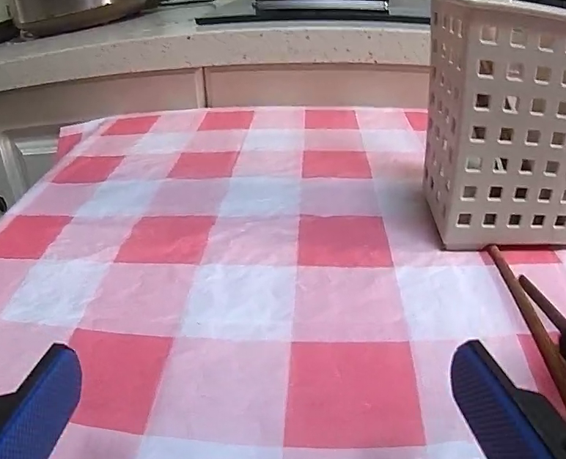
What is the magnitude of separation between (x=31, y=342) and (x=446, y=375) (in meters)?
0.20

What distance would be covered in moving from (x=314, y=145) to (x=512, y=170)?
0.21 metres

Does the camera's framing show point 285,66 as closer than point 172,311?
No

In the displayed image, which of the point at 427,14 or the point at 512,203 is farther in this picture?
the point at 427,14

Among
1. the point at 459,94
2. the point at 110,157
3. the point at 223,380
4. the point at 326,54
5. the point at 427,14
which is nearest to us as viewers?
the point at 223,380

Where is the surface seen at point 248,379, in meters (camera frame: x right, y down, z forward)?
(-0.014, 0.065, 0.189)

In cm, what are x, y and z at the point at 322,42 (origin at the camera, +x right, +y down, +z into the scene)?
(4.3, -19.9, 45.3)

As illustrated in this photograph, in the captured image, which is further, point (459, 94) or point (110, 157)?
point (110, 157)

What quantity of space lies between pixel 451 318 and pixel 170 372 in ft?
0.45

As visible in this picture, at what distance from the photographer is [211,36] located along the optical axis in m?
0.46

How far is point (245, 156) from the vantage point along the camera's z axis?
0.39 metres

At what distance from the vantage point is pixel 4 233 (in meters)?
0.30

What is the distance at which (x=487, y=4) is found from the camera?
7.16 inches

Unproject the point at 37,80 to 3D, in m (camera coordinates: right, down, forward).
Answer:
(-0.305, -0.186, 0.484)

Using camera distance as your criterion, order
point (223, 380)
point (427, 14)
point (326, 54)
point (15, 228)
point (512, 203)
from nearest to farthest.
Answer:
1. point (223, 380)
2. point (512, 203)
3. point (15, 228)
4. point (326, 54)
5. point (427, 14)

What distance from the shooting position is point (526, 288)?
22.7 centimetres

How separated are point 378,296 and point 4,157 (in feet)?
1.91

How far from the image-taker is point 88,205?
329 mm

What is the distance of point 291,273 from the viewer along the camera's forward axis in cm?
25.2

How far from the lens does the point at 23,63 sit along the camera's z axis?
473mm

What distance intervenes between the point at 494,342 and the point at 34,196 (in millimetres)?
359

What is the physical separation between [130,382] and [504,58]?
0.24 m

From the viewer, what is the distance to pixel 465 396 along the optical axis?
0.348 ft
